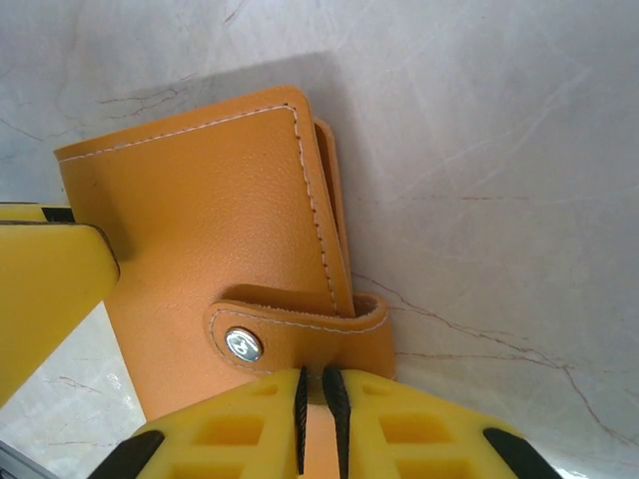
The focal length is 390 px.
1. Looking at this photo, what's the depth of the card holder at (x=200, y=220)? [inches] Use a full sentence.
The distance from the camera to the card holder at (x=200, y=220) comes out to 3.5 in.
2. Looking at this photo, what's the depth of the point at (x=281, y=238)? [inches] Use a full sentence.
The distance from the camera to the point at (x=281, y=238) comes out to 3.2 in.
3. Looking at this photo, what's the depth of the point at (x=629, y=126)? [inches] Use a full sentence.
The distance from the camera to the point at (x=629, y=126) comes out to 2.3 in.
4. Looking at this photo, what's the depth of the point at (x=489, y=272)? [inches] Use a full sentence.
The distance from the camera to the point at (x=489, y=272) comes out to 3.0 in.
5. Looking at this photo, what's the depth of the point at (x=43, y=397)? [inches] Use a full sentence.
The distance from the camera to the point at (x=43, y=397) comes out to 8.4 in.
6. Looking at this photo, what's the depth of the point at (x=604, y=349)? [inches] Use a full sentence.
The distance from the camera to the point at (x=604, y=349) comes out to 2.9 in.
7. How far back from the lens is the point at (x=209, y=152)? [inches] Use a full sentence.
Measured from the camera, the point at (x=209, y=152) is 3.2 in away.
